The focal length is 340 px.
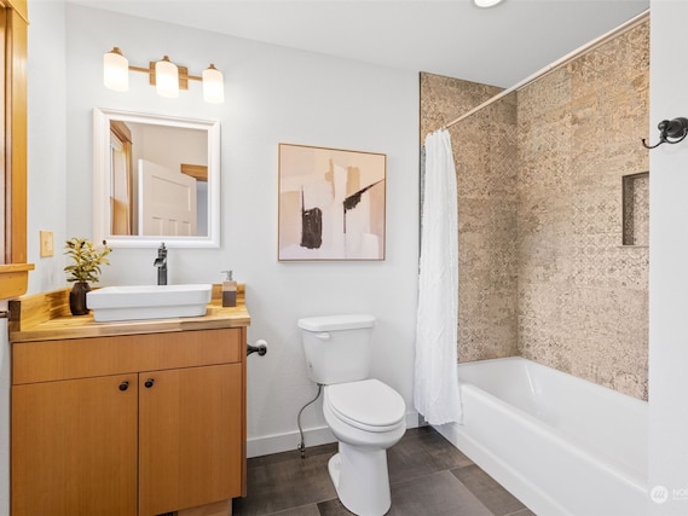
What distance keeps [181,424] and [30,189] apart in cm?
113

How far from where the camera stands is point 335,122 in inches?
85.2

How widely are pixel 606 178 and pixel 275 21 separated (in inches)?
81.2

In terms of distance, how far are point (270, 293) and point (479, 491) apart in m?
1.51

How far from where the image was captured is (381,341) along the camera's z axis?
2271 millimetres

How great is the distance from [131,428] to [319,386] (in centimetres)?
100

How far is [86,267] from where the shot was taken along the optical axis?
161 cm

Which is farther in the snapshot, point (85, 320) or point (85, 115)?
point (85, 115)

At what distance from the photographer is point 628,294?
1.87 meters

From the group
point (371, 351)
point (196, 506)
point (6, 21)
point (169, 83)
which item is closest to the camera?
point (6, 21)

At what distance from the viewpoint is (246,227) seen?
201 centimetres

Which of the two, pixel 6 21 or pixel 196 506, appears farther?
pixel 196 506

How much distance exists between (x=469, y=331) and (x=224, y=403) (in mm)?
1740

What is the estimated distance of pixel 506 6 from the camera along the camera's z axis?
167cm

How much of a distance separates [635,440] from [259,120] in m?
2.69

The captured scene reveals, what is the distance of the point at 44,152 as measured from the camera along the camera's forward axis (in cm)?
151

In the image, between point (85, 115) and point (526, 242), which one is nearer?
point (85, 115)

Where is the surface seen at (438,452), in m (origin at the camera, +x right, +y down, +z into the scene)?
(0.57, 1.16, 2.04)

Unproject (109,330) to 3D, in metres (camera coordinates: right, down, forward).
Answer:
(-0.91, 0.28, 1.36)

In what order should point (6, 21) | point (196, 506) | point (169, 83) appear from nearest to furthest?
1. point (6, 21)
2. point (196, 506)
3. point (169, 83)

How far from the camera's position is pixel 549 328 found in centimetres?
236

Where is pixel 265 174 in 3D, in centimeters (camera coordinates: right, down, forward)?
(-46, -49, 204)

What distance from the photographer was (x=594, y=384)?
6.66ft
